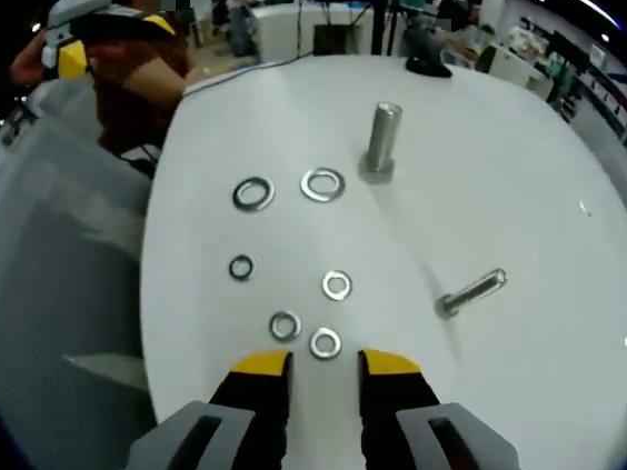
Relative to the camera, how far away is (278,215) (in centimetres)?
17.7

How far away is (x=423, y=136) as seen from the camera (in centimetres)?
23.0

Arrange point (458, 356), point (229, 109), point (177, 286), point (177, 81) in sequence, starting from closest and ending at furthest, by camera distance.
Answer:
1. point (458, 356)
2. point (177, 286)
3. point (229, 109)
4. point (177, 81)

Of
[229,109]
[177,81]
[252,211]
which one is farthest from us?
[177,81]

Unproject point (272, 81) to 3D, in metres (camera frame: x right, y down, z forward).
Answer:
(-0.064, -0.244, 0.314)

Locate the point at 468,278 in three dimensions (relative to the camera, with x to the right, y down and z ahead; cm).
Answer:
(11.4, 3.0, 14.4)

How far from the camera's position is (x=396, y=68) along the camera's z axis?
1.166ft

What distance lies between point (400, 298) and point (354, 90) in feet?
0.942

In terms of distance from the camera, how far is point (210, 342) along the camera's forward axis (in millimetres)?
129

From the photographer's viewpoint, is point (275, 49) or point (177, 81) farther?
point (275, 49)

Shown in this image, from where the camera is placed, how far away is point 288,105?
0.266 metres

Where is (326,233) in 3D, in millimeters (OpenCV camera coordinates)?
(9, -1, 167)

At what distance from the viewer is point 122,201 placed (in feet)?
0.668

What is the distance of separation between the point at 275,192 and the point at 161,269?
0.365ft

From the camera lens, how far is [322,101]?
0.268 metres

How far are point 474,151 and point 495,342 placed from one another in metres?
0.213

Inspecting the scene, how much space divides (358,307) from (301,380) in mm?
57

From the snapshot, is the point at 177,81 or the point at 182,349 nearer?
the point at 182,349

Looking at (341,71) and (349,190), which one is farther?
(341,71)

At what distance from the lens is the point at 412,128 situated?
9.31 inches

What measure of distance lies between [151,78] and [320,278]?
0.590m

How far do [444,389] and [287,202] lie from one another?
0.175m

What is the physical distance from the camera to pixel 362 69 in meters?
0.340
